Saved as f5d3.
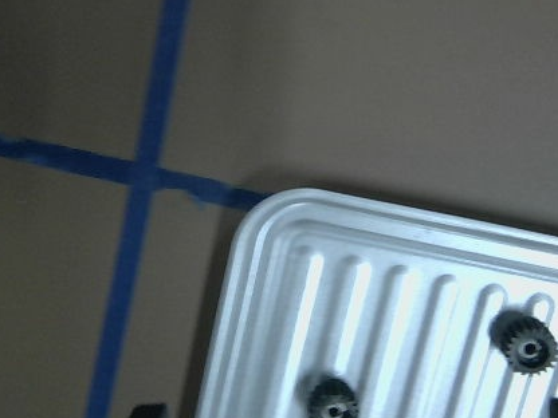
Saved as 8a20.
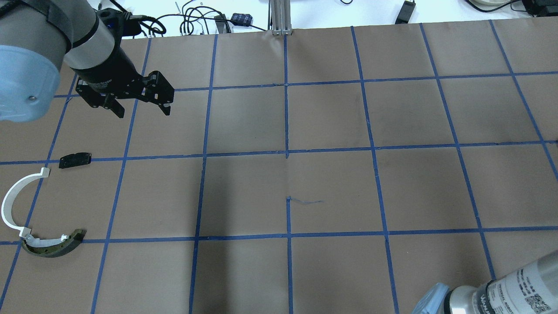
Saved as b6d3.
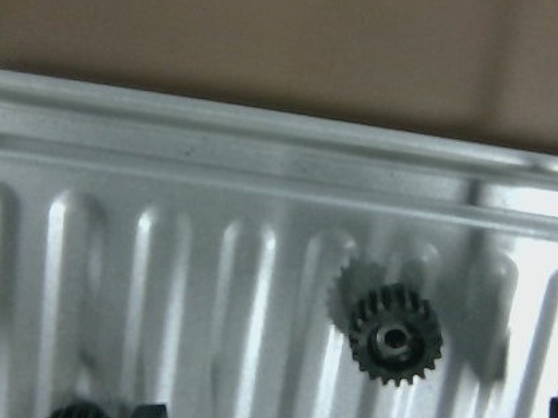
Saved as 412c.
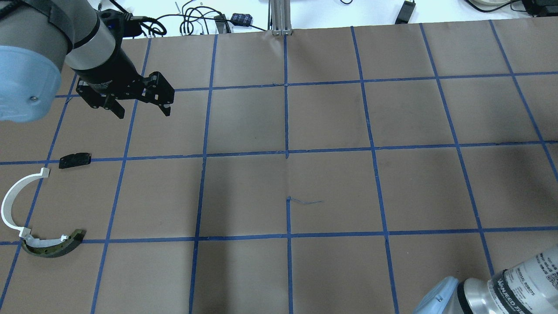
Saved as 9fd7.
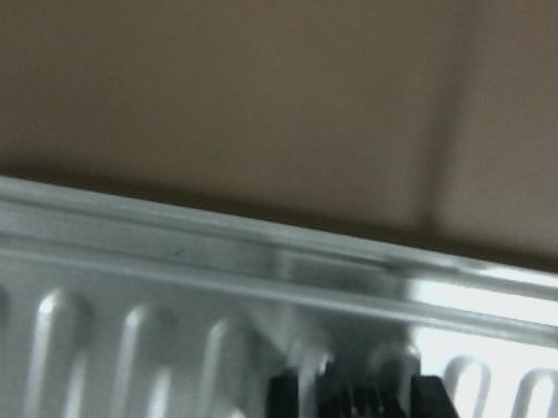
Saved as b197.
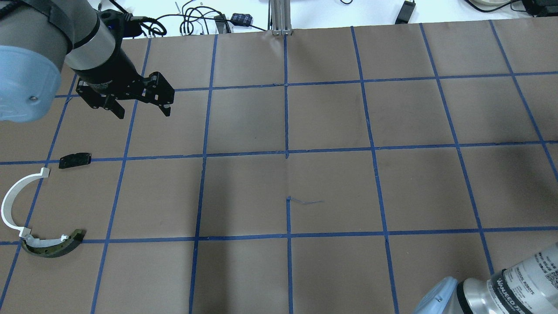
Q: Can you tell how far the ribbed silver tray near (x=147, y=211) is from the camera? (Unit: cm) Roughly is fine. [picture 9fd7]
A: The depth is 14 centimeters.
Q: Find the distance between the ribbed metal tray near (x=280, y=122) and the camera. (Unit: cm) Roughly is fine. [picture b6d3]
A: Depth: 14 centimeters.
